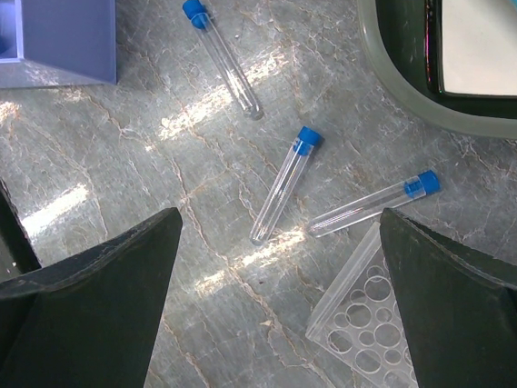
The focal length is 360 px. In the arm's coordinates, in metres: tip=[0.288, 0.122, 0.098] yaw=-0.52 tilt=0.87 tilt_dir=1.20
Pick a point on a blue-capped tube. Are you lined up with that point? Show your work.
Blue-capped tube: pixel (308, 138)
Where the gripper would land if lowered vertically: (303, 200)
Error right in the picture ≈ 0.004 m
Error up in the picture ≈ 0.041 m
Picture right, in the arm's axes = (cos(yaw), sin(yaw)) = (cos(-0.52), sin(-0.52)) = (0.868, -0.497)
Picture up, in the arm's axes = (-sin(yaw), cos(yaw)) = (0.497, 0.868)
Move = error right · picture right + error up · picture up = 0.004 · (0.868, -0.497) + 0.041 · (0.497, 0.868) = (0.024, 0.034) m
Target = tip + move = (0.288, 0.122) + (0.024, 0.034) = (0.312, 0.156) m
Distance to move = √(0.024² + 0.034²) = 0.042 m
Lined up (within 0.02 m)? 0.042 ≥ 0.02, so no
